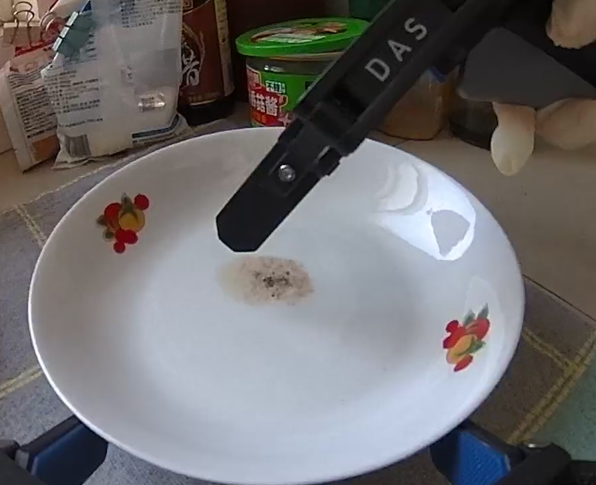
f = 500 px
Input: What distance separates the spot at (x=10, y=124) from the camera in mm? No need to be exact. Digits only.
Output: 340
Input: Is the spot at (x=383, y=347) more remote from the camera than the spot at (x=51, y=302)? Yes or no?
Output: Yes
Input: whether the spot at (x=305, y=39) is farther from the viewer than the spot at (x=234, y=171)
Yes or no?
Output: Yes
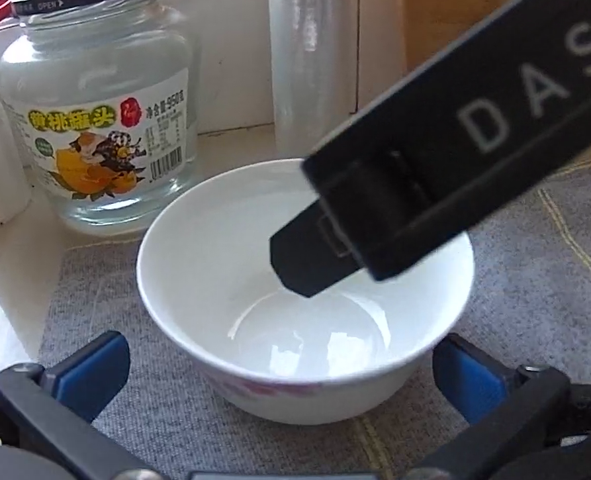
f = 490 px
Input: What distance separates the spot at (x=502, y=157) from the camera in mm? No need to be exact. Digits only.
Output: 57
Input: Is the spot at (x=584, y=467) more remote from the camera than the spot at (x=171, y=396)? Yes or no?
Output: No
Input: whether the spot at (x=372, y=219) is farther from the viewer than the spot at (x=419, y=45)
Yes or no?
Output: No
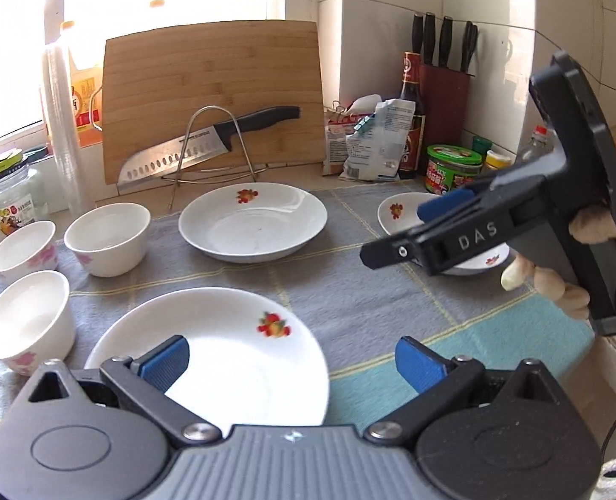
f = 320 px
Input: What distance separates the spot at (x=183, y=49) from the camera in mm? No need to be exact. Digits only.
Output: 396
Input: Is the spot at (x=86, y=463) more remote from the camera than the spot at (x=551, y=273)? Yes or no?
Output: No
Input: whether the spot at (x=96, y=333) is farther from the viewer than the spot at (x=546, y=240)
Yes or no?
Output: Yes
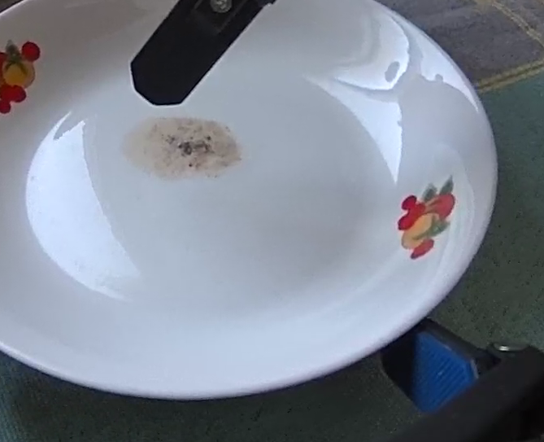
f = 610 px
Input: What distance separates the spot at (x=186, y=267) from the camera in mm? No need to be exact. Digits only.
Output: 172
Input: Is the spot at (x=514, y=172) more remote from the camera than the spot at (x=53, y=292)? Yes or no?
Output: Yes
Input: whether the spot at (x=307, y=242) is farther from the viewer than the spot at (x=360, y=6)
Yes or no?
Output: No
